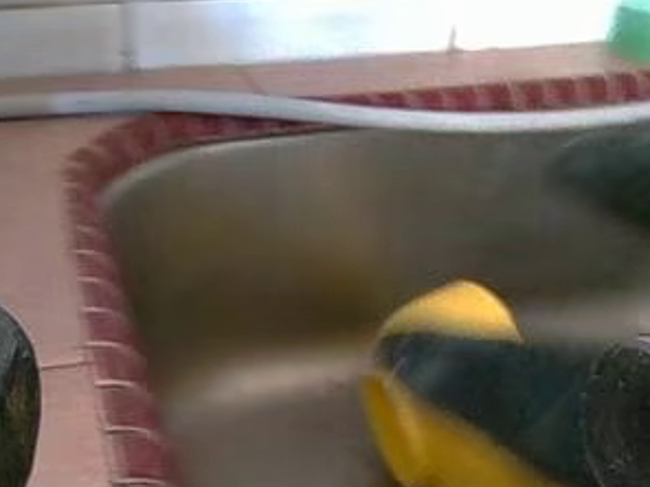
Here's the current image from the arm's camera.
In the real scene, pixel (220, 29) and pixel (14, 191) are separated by 0.188 meters, point to point.
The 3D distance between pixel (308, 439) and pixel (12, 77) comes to 0.244 meters.
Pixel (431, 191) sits 0.469 meters from the camera.
